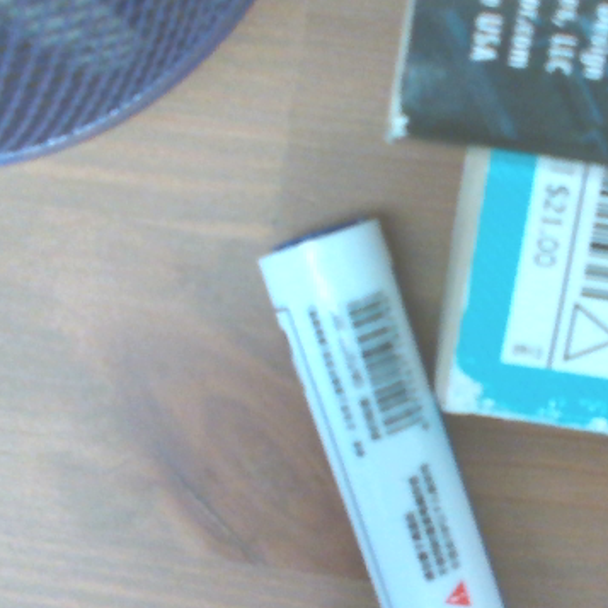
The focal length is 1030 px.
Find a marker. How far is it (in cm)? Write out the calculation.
Pixel: (399, 491)
Endpoints: (346, 507), (459, 470)
Apparent size = √((459 - 346)² + (507 - 470)²) = 119 px
Real size ≈ 1.6 cm
Distance from the camera = focal length × real size / apparent size = 1030 × 1.6 / 119 = 13.8 cm
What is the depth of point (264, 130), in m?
0.143
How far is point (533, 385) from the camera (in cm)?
12.0
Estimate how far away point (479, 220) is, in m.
0.118
